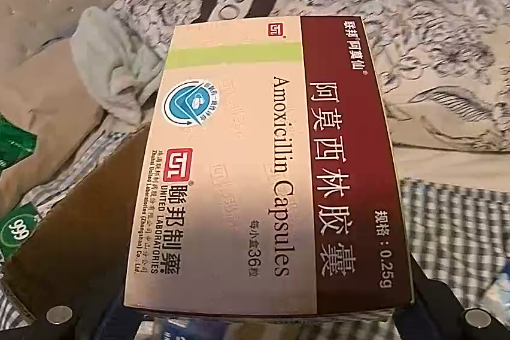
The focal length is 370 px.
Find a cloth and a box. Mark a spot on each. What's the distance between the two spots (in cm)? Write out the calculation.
Cloth: pixel (118, 67), depth ~ 72.0 cm
Box: pixel (268, 211), depth ~ 9.4 cm
Gap across the image ~ 36.3 cm
Depth gap = 72.0 - 9.4 = 62.6 cm
Straight-line distance = sqrt(gap across the image**2 + depth gap**2) = sqrt(36.3**2 + 62.6**2) = 72.4 cm
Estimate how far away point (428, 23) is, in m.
0.540
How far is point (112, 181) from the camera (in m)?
0.385
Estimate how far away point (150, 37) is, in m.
0.661
